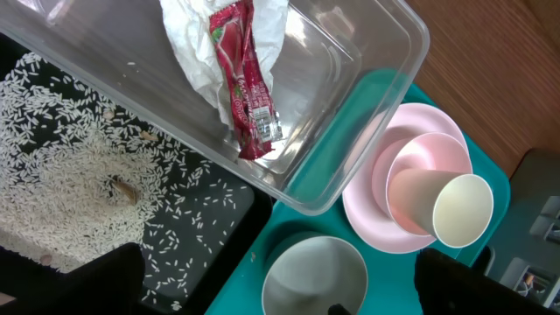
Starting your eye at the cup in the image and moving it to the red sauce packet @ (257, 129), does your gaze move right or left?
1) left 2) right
1
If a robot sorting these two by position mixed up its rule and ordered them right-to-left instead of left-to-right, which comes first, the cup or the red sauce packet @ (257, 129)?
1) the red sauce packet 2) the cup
2
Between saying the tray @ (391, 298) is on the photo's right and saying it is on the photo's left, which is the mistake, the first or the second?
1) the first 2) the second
2
